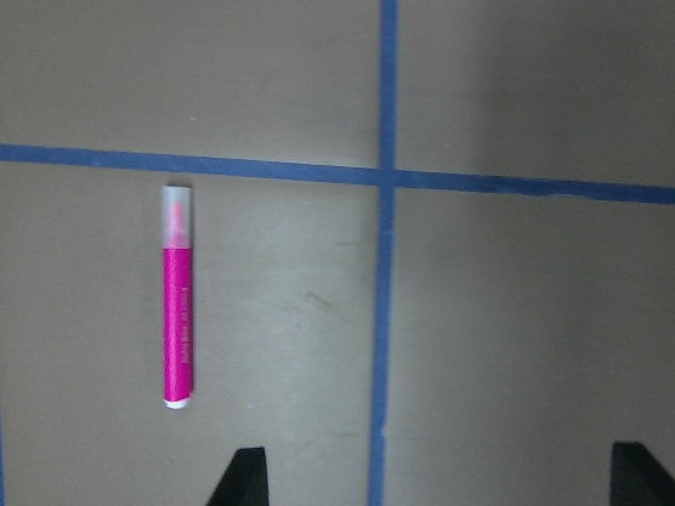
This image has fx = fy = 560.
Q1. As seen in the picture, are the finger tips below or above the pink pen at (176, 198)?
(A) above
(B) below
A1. B

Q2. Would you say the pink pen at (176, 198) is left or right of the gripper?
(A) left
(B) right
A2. A

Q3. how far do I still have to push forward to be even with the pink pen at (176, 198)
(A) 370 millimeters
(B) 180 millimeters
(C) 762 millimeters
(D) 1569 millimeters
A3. B

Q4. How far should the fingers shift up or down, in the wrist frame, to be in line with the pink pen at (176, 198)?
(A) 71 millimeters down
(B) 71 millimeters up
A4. B

